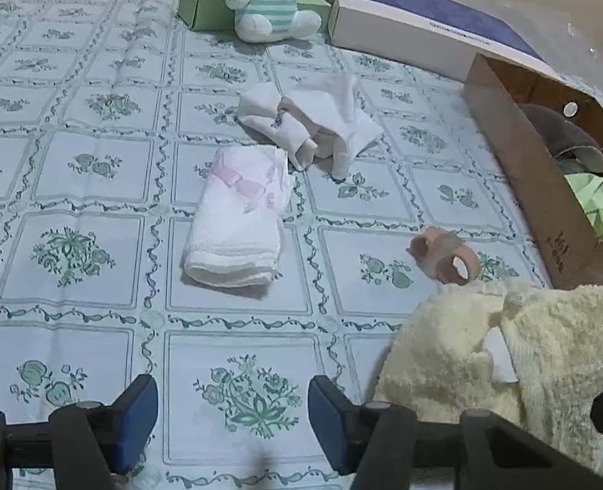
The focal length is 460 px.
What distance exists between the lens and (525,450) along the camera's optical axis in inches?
3.10

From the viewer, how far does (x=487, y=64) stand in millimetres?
497

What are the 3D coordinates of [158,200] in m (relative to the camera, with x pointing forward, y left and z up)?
(0.302, 0.096, 0.031)

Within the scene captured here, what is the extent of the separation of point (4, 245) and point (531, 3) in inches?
69.84

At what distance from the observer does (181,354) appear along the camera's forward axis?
228 mm

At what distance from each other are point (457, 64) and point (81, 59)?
18.79 inches

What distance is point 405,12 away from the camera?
1.920ft

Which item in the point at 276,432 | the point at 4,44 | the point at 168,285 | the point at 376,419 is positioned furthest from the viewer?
the point at 4,44

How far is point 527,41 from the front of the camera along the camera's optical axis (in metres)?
0.94

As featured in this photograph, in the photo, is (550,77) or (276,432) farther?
(550,77)

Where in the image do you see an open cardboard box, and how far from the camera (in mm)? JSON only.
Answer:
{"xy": [574, 251], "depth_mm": 329}

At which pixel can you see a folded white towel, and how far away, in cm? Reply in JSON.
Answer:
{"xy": [236, 226], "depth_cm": 27.4}

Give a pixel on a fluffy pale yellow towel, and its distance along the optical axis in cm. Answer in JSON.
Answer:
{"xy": [493, 363], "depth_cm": 19.0}

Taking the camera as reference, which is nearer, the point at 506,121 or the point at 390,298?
the point at 390,298

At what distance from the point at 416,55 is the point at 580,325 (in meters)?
0.48

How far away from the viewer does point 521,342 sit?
0.653 feet

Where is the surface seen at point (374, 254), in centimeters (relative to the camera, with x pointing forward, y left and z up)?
(31.7, -5.1, -0.6)

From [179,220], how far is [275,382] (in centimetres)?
12.6

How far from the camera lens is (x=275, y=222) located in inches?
11.29

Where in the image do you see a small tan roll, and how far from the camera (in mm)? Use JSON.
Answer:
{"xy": [444, 255], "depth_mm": 308}

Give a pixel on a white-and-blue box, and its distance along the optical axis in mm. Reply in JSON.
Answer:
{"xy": [407, 28], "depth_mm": 556}

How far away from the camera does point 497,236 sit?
37.2 cm

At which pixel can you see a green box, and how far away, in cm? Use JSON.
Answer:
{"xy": [203, 4], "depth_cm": 50.8}
